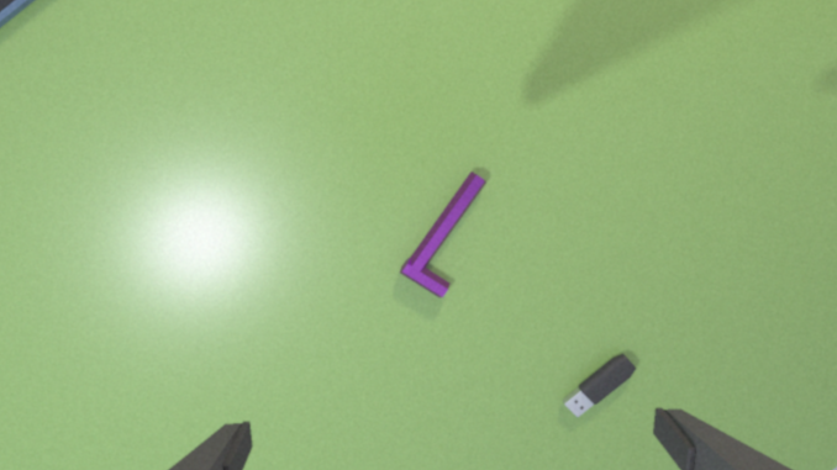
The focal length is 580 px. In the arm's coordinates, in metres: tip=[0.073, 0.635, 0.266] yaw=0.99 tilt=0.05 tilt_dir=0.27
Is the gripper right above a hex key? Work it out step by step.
Hex key: at (438, 237)
Where the gripper would land: (409, 231)
Offset right in the image ≈ 0.014 m
Offset up in the image ≈ -0.001 m
Image right, in the arm's axes = (cos(yaw), sin(yaw)) = (cos(0.99), sin(0.99)) = (0.549, 0.836)
Image up, in the arm's axes = (-sin(yaw), cos(yaw)) = (-0.836, 0.549)
Move = offset right × image right + offset up × image up = 0.014 × (0.549, 0.836) + (-0.001) × (-0.836, 0.549) = (0.009, 0.011) m
Target = tip + move = (0.073, 0.635) + (0.009, 0.011) = (0.082, 0.646) m
Length of the move = √(0.009² + 0.011²) = 0.014 m
Lined up (within 0.02 m)? 0.014 < 0.02, so yes
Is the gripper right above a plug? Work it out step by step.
Plug: at (600, 384)
Where the gripper would land: (409, 231)
Offset right in the image ≈ 0.102 m
Offset up in the image ≈ -0.088 m
Image right, in the arm's axes = (cos(yaw), sin(yaw)) = (cos(0.99), sin(0.99)) = (0.549, 0.836)
Image up, in the arm's axes = (-sin(yaw), cos(yaw)) = (-0.836, 0.549)
Move = offset right × image right + offset up × image up = 0.102 × (0.549, 0.836) + (-0.088) × (-0.836, 0.549) = (0.130, 0.037) m
Target = tip + move = (0.073, 0.635) + (0.130, 0.037) = (0.203, 0.672) m
Length of the move = √(0.130² + 0.037²) = 0.135 m
Lined up (within 0.02 m)? 0.135 ≥ 0.02, so no
